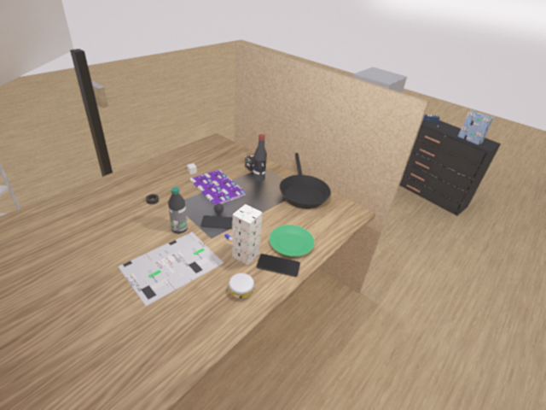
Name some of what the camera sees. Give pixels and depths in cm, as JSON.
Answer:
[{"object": "plate", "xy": [292, 240], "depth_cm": 138.7}, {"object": "bottle", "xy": [177, 212], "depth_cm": 130.7}, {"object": "box", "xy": [246, 234], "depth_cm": 118.4}]

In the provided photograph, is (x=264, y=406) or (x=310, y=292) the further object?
(x=310, y=292)

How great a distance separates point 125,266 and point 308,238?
2.236 ft

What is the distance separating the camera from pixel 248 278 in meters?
1.177

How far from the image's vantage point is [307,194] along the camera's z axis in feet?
5.410

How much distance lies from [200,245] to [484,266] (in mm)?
2024

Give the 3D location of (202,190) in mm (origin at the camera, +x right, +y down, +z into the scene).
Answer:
(-322, -68, 1599)

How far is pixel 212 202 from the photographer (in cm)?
154.3

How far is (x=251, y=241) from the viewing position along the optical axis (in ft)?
3.969

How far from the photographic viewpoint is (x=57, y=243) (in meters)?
1.279

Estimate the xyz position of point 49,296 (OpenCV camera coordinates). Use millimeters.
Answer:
(-704, 288, 1098)

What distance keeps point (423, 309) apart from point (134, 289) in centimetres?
164.7

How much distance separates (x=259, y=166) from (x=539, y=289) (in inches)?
78.89

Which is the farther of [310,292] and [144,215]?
[310,292]

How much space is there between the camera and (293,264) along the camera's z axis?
1280 millimetres

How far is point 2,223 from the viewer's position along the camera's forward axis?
1.340 m

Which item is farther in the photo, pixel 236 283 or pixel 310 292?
pixel 310 292

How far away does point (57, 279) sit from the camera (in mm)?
1152
